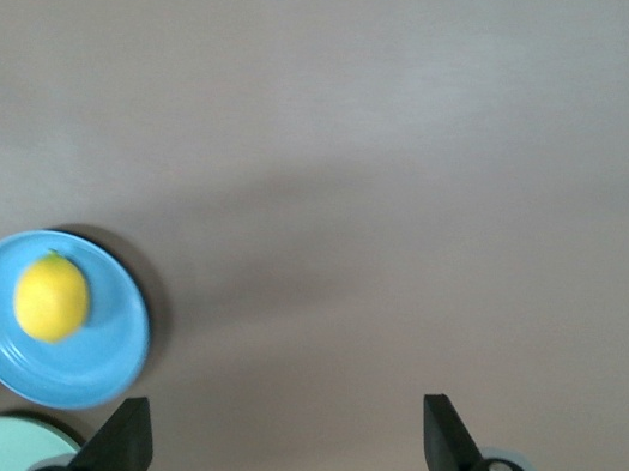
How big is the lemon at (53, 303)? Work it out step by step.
Real size ≈ 7.6 cm
Edge pixels: (28, 266), (72, 332)
Size in the image = √((72 - 28)² + (332 - 266)²) = 79 px
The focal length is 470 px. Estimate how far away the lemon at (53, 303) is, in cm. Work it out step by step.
Depth = focal length · real size / size in the image = 470 · 7.6 / 79 = 45.2 cm
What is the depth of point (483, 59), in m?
0.429
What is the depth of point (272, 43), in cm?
44.0
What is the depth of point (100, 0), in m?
0.444
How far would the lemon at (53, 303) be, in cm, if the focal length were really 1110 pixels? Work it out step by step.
Depth = focal length · real size / size in the image = 1110 · 7.6 / 79 = 106.8 cm
